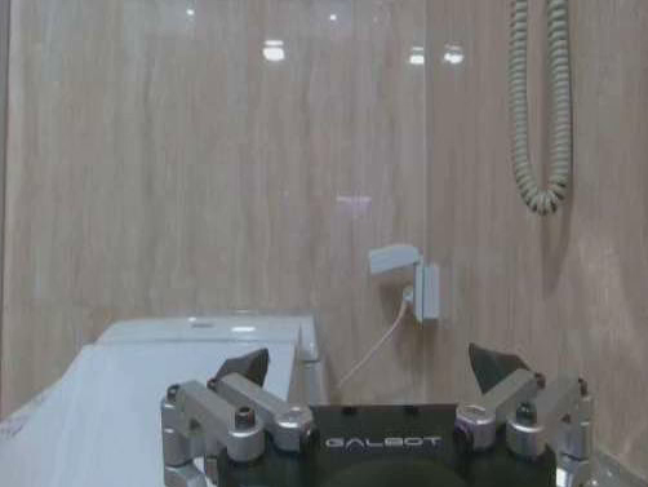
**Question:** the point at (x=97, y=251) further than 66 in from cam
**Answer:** no

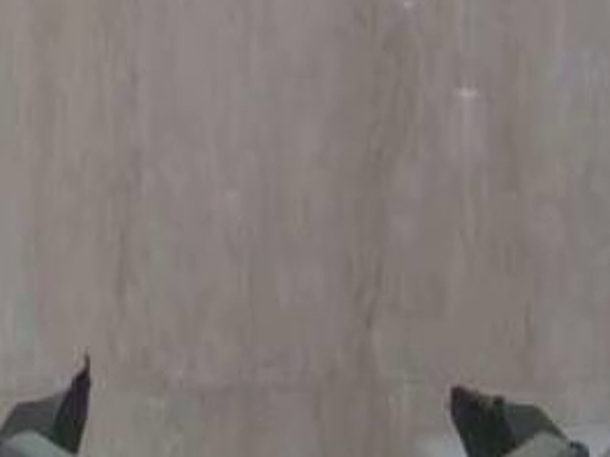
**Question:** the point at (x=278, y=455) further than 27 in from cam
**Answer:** no

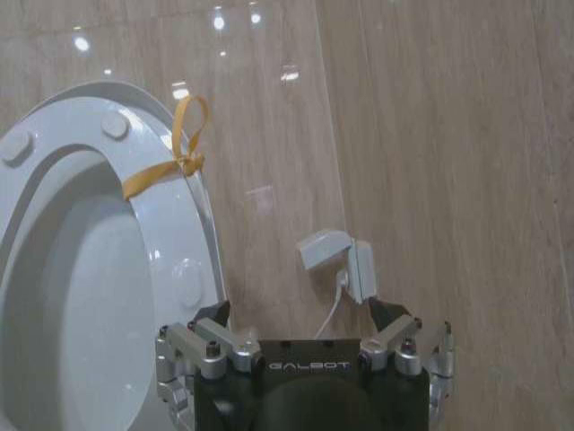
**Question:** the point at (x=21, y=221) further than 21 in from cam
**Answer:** no

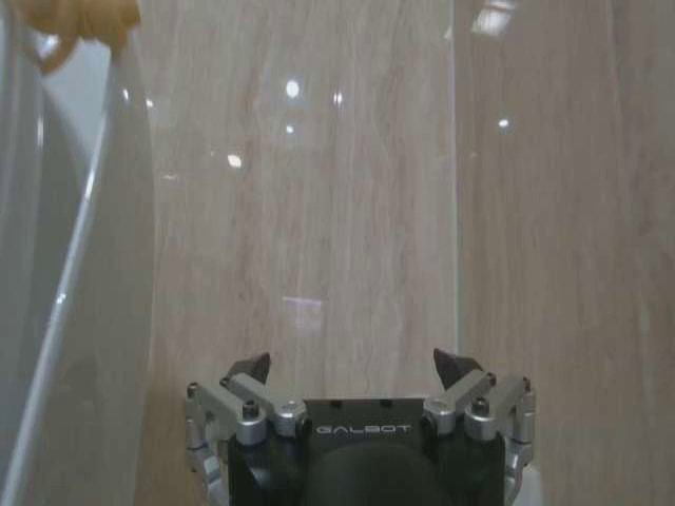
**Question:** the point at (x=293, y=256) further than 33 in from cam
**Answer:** no

